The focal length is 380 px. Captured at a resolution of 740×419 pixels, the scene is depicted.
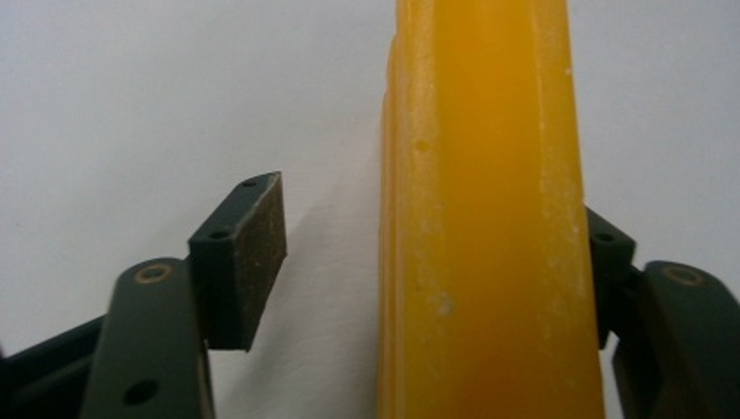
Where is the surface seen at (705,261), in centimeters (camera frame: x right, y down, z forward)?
(11.5, 1.8, 12.9)

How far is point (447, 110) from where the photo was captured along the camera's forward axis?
6.4cm

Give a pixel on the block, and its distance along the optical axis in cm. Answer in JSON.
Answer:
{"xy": [487, 217], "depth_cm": 6.1}

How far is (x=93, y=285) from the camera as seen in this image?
0.121m

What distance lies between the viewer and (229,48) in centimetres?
13.9

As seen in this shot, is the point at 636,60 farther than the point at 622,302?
Yes

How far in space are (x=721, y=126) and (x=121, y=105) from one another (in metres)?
0.218

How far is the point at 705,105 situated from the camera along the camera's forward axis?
140 millimetres

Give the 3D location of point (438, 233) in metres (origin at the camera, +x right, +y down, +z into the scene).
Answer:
(0.011, 0.004, 0.060)

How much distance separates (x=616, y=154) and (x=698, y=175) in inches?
1.19

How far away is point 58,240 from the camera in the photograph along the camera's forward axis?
12.4 centimetres

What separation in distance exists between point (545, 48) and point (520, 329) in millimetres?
49

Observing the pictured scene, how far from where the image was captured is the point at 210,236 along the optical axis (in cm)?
7.5

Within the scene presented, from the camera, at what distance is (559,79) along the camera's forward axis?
66 mm

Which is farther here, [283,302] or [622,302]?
[283,302]

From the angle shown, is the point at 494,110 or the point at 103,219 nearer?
the point at 494,110

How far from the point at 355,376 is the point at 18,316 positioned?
0.354 ft

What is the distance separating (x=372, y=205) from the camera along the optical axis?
0.424 ft
